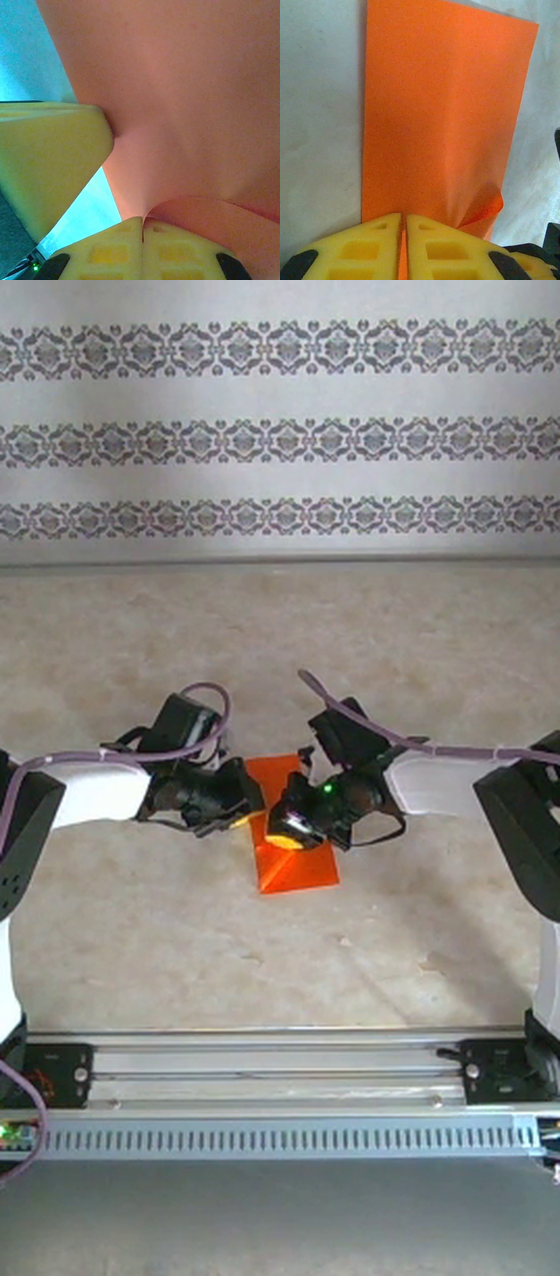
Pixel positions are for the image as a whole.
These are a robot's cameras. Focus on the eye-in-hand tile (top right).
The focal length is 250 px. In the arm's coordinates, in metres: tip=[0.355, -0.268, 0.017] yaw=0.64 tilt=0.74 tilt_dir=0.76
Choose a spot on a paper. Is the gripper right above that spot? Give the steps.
Paper: pixel (442, 103)
Going straight down, the gripper lands at: (400, 223)
Error right in the image: about 0.018 m
Error up in the image: about 0.045 m
Image right, in the arm's axes = (cos(yaw), sin(yaw)) = (cos(0.64), sin(0.64)) = (0.802, 0.597)
Image up, in the arm's axes = (-sin(yaw), cos(yaw)) = (-0.597, 0.802)
Move = error right * image right + error up * image up = 0.018 * (0.802, 0.597) + 0.045 * (-0.597, 0.802) = (-0.012, 0.047) m
Goal = tip + move = (0.355, -0.268) + (-0.012, 0.047) = (0.343, -0.221) m
Length of the move = sqrt((-0.012)^2 + 0.047^2) = 0.049 m
Lined up (within 0.02 m)? 0.049 >= 0.02, so no
